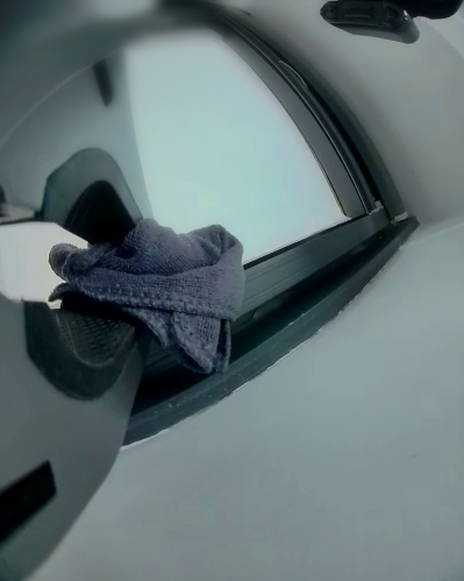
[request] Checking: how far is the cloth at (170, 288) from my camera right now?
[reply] 8.1 cm
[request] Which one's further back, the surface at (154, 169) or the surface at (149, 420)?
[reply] The surface at (154, 169)
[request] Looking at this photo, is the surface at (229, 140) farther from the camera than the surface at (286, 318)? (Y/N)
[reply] Y
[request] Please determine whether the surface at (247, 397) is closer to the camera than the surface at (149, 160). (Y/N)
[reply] Y
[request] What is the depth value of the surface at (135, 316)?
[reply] 7.8 cm
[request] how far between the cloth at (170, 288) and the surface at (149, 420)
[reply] 7.7 cm
